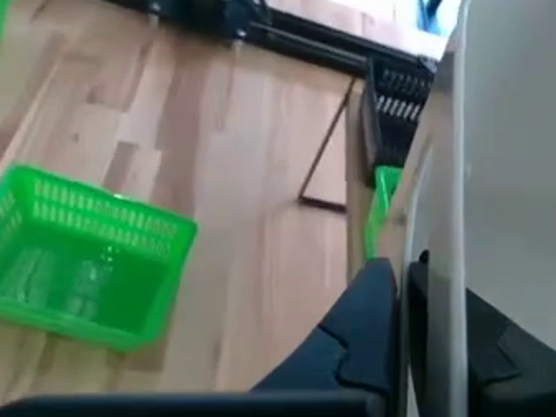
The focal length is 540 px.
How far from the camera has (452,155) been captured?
9.1 centimetres

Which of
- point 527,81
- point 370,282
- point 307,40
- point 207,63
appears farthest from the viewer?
point 307,40

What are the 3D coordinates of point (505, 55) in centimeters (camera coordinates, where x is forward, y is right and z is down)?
(15.1, 6.8, -4.6)

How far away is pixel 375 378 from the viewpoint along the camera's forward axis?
0.199ft

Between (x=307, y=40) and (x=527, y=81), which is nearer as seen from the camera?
(x=527, y=81)

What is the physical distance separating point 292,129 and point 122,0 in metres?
0.266

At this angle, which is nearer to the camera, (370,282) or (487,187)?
(370,282)

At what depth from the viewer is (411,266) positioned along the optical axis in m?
0.098

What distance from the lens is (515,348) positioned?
0.214 feet

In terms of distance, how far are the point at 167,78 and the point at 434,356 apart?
1.975 feet

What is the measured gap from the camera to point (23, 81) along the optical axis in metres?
0.570

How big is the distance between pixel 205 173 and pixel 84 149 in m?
0.117

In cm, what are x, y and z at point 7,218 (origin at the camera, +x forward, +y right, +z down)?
(45.0, -21.1, 0.7)

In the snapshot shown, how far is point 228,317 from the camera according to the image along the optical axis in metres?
0.484

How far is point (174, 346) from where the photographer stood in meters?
0.455

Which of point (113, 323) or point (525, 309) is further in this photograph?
point (113, 323)

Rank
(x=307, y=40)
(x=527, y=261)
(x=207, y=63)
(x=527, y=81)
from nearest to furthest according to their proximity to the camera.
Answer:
1. (x=527, y=81)
2. (x=527, y=261)
3. (x=207, y=63)
4. (x=307, y=40)

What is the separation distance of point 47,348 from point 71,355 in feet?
0.060

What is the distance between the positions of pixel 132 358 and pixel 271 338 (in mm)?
116

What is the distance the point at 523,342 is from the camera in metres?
0.067

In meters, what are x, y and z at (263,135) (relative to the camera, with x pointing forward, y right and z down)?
(0.626, -0.015, -0.085)

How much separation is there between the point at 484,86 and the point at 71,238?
1.342 feet

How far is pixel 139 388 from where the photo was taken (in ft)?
1.408
